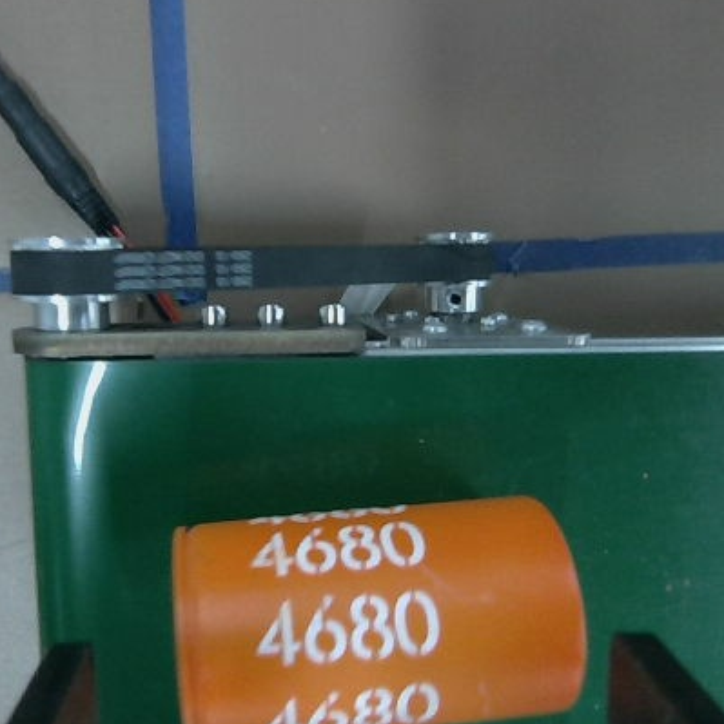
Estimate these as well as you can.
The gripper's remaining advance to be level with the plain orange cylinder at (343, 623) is 0.9 cm.
